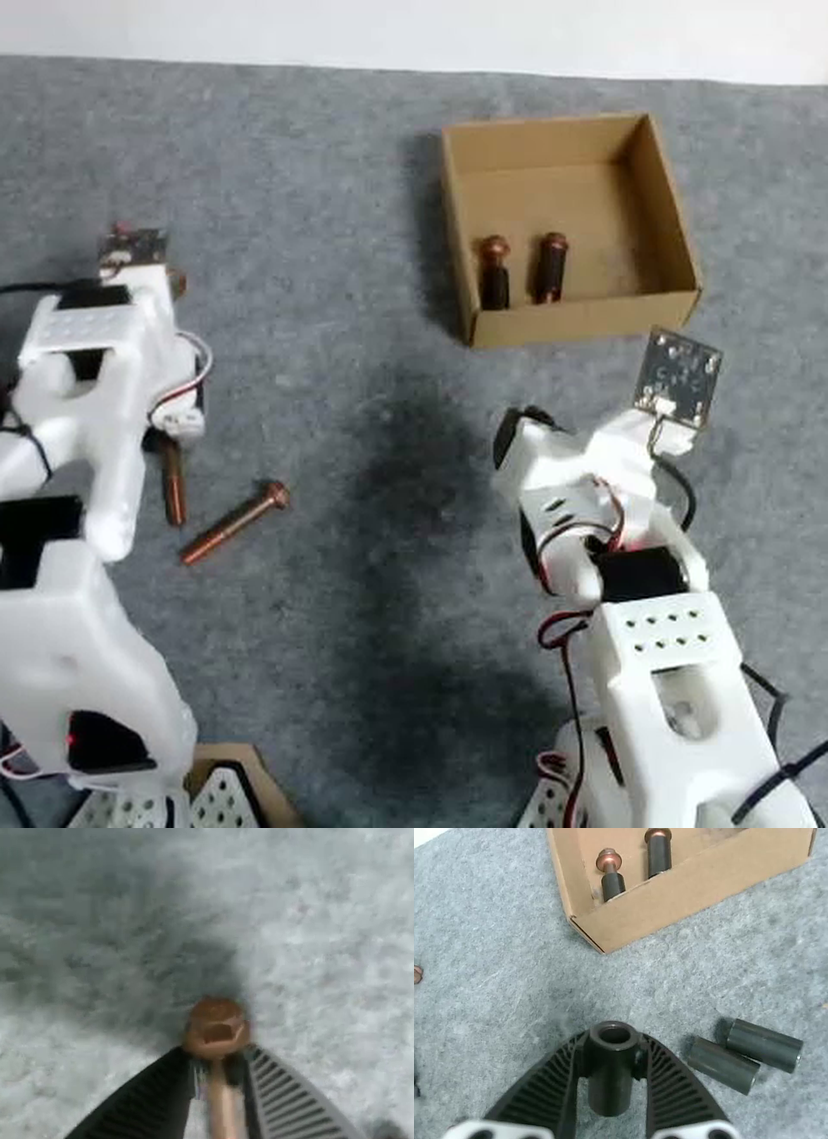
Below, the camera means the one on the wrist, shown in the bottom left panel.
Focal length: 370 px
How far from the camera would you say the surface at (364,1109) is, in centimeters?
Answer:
The surface at (364,1109) sits about 11.8 centimeters away.
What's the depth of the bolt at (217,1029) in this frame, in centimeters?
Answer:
Estimated at 10.5 centimeters.
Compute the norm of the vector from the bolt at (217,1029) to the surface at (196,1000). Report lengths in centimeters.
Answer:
They're about 1.0 centimeters apart.
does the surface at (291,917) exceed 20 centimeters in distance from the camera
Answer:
No
